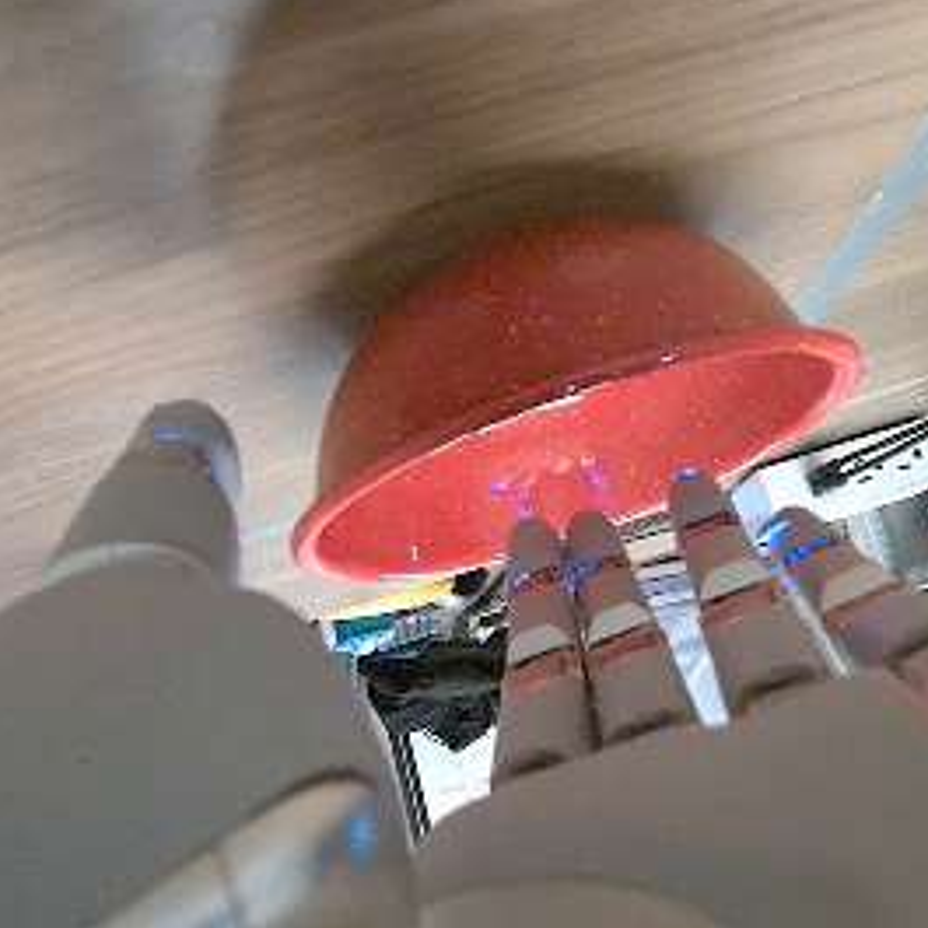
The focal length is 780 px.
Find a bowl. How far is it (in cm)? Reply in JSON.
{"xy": [562, 376], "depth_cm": 15.0}
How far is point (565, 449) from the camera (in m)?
0.29
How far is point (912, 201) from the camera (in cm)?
24.3
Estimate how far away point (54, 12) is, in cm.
11.0
